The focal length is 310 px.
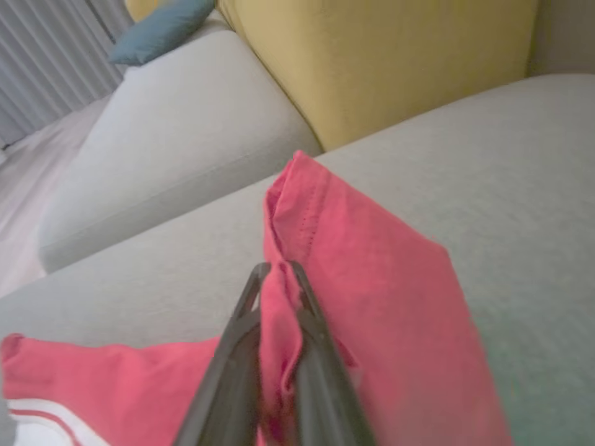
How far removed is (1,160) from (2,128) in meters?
0.767

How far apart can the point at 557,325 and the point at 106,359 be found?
255 mm

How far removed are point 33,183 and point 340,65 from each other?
231.1 centimetres

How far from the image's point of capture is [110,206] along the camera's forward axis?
0.502 metres

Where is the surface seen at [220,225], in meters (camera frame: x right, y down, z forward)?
(-0.079, 0.003, 0.309)

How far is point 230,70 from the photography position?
31.13 inches

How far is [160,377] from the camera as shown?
15.8 cm

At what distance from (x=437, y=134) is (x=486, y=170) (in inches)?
3.25

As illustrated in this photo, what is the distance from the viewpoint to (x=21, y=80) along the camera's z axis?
2.835 meters

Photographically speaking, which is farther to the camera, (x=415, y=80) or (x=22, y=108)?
(x=22, y=108)

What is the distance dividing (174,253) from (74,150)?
7.798 ft

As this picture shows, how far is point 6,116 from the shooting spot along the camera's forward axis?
296.0 cm

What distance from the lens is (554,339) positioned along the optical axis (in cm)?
15.7

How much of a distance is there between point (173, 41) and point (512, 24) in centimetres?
132.6

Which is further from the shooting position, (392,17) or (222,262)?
(392,17)

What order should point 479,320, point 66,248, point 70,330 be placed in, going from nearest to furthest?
1. point 479,320
2. point 70,330
3. point 66,248

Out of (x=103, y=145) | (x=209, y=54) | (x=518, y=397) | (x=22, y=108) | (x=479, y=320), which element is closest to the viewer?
(x=518, y=397)

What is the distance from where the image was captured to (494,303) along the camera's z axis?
177 millimetres

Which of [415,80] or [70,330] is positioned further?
[415,80]

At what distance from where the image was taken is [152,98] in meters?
0.810

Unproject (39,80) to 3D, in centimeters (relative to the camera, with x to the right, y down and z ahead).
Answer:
(-256.6, -142.8, 288.4)

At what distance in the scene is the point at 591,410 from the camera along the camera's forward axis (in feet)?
0.435

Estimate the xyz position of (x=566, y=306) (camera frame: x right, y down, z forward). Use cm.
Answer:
(14.4, 4.5, 16.6)
